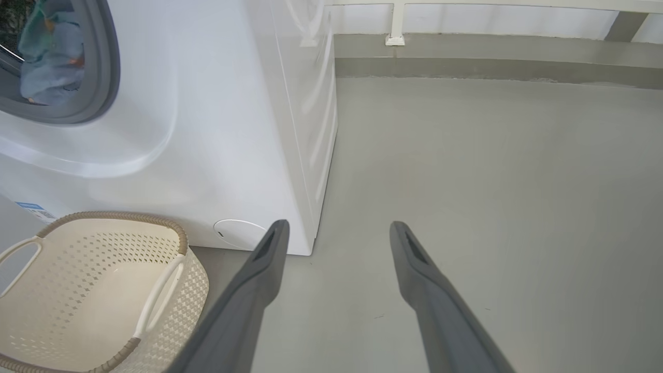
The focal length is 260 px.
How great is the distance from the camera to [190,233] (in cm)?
44.8

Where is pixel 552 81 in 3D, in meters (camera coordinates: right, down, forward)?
(0.750, -0.359, 0.831)

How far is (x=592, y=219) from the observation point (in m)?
0.48

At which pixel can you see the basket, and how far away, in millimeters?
(104, 217), 411 millimeters

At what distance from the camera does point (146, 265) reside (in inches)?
19.22

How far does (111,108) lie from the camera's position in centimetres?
27.5

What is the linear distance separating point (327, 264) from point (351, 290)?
6.5 centimetres

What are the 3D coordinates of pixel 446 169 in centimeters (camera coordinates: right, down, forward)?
(27.1, -4.1, 60.1)

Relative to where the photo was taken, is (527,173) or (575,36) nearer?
(527,173)

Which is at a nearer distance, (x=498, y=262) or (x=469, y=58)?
(x=498, y=262)

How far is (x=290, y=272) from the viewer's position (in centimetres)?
46.1

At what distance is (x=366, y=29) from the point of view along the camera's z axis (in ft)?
3.22

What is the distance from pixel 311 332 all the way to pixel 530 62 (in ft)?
3.36

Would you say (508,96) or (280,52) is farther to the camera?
(508,96)

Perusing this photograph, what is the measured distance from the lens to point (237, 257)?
1.599ft

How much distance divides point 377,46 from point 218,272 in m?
0.91

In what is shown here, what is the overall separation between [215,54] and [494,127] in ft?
2.42

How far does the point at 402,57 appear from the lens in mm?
863

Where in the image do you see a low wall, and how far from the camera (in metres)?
(466, 52), 0.870 metres
